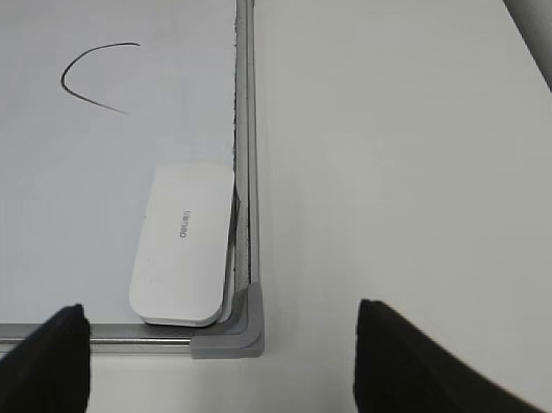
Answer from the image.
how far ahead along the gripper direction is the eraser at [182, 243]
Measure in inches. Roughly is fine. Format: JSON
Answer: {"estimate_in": 8}
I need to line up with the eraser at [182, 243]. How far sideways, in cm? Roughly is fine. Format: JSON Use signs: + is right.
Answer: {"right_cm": -2}
